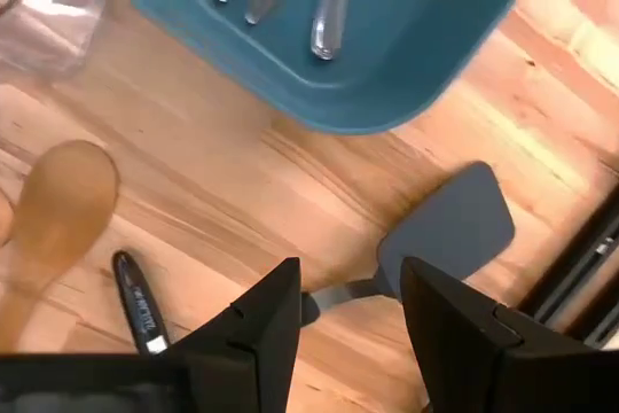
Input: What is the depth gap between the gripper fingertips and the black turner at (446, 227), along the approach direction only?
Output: 14.7 centimeters
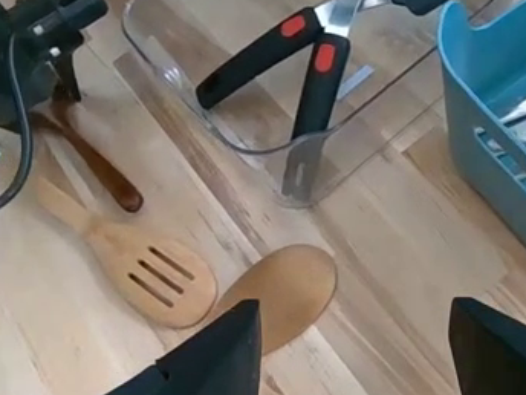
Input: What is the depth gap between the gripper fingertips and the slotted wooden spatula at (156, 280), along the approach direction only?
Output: 23.3 centimeters
